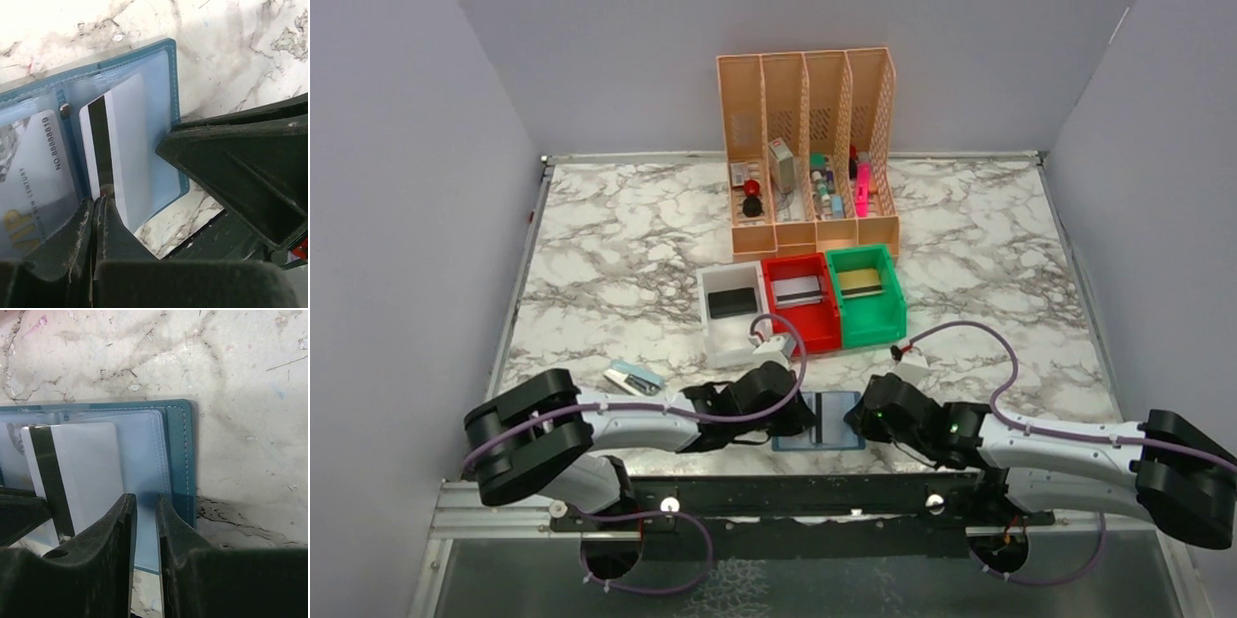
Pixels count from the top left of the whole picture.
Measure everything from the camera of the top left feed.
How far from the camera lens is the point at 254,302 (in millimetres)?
32

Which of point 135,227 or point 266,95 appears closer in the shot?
point 135,227

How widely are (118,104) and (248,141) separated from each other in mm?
64

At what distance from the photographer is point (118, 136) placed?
15.9 centimetres

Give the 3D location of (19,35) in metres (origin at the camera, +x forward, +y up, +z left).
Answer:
(0.132, 0.050, 0.057)

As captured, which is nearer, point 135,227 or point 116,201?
point 116,201

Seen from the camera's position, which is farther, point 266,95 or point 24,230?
point 266,95

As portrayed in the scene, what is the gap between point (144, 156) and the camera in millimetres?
183

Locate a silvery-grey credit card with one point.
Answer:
(126,138)

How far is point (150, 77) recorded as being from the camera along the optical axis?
0.585 ft

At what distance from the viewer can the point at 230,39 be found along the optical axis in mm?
235

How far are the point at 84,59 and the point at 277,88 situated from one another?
0.200 meters

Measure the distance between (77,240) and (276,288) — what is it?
2.60 inches

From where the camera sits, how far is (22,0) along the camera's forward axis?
0.130 meters

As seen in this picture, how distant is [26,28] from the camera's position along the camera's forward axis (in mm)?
133

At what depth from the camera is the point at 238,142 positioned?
163 mm

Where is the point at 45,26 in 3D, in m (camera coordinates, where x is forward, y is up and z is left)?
(0.139, 0.056, 0.048)

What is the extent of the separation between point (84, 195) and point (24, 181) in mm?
36
